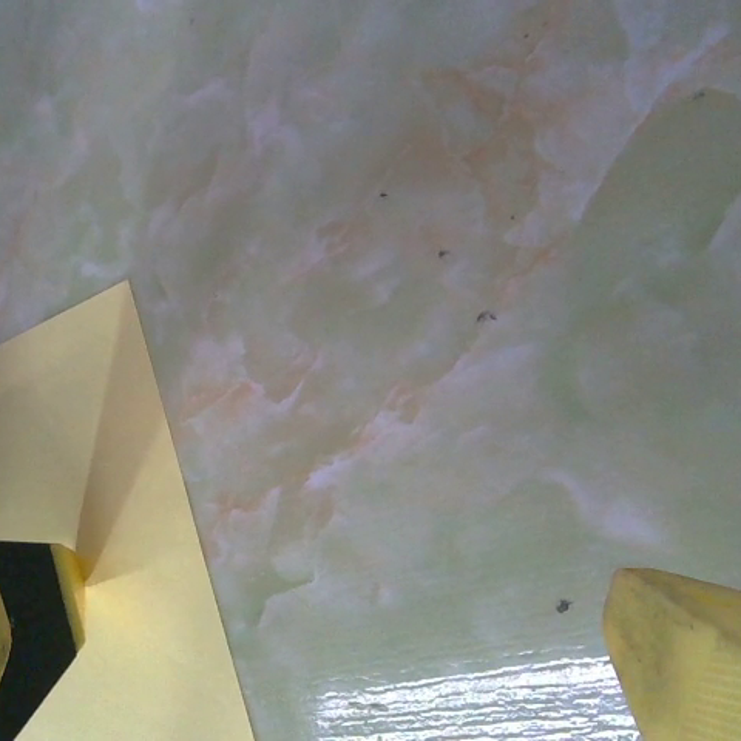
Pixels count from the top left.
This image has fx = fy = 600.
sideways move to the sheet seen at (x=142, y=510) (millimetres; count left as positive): 53
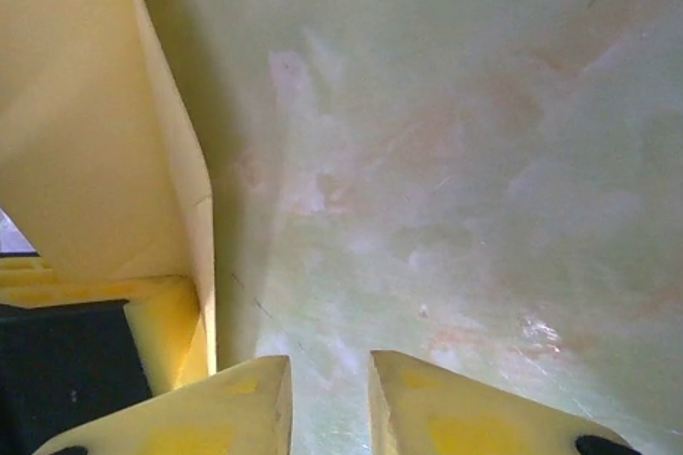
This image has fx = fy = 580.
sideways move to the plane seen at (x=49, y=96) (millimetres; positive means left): 75
